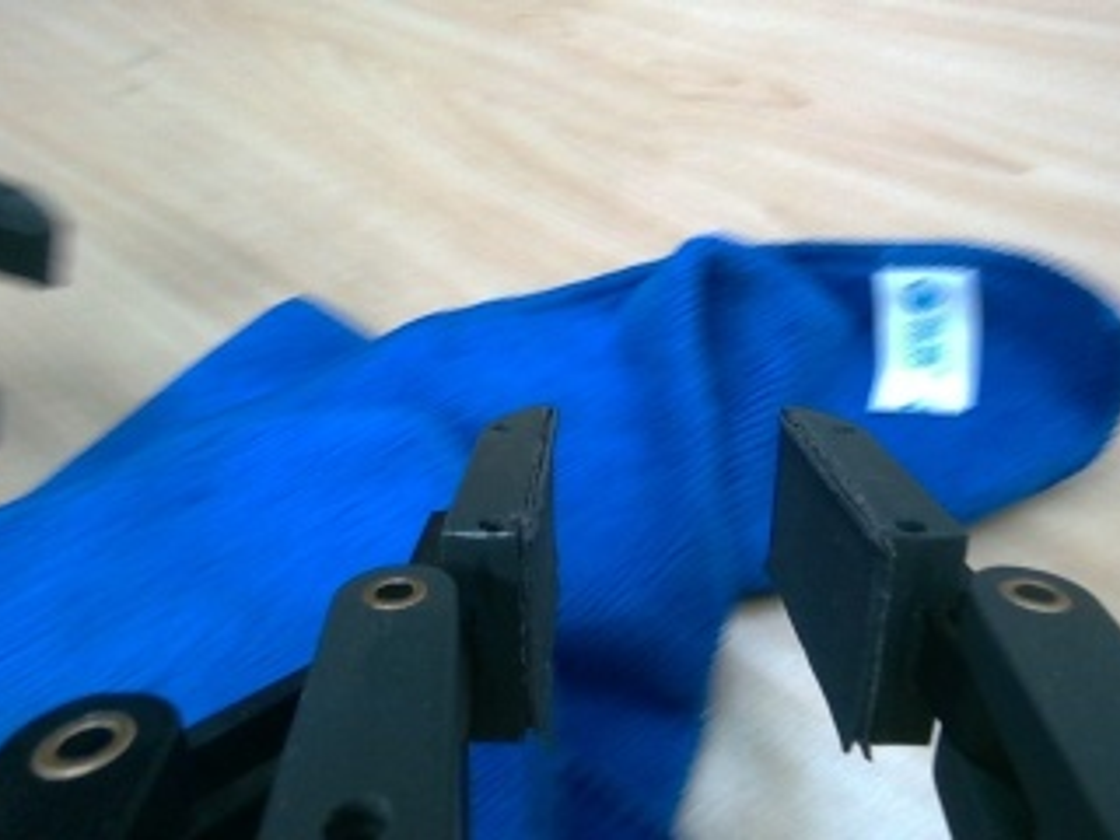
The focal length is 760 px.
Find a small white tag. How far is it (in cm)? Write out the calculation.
Location: (929, 320)
Edges: (923, 410), (927, 267)
Size in pixels = √((927 − 923)² + (410 − 267)²) = 143 px
True size ≈ 3.4 cm
Distance from the camera = focal length × true size ÷ size in pixels = 760 × 3.4 ÷ 143 = 18.1 cm
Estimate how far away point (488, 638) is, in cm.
7.4
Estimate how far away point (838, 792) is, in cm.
13.7
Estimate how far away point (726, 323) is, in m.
0.169
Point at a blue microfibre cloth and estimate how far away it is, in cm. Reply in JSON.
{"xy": [68, 628], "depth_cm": 15.1}
